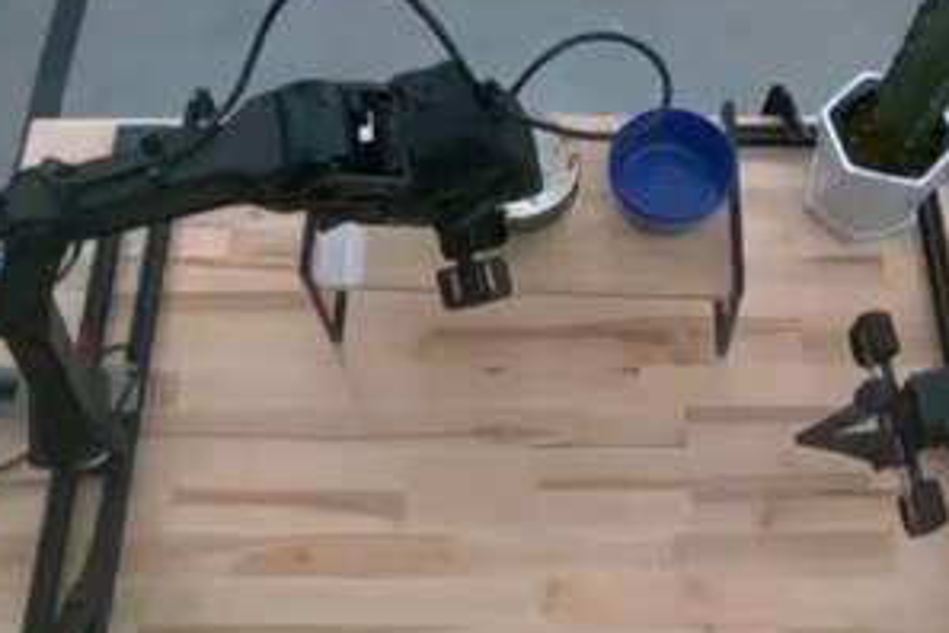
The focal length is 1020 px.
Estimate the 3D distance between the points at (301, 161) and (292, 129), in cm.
2.1
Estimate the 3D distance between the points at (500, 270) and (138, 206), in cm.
25.6
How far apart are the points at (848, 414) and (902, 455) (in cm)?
5.5
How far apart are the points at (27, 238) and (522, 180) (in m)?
0.323
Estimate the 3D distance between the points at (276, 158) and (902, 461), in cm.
57.1
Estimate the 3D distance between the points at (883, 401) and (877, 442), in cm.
3.6
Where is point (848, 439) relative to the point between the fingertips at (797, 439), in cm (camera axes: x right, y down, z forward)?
3.9, -0.2, -1.5
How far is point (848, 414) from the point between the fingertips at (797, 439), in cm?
4.8
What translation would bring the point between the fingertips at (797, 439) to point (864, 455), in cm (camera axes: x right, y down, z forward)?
5.9, 1.5, 0.4
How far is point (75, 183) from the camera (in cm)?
63.8
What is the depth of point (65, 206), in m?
0.633
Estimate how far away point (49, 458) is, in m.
0.939
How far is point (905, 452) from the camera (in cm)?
85.6
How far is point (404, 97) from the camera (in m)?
0.771
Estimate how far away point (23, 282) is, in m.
0.668
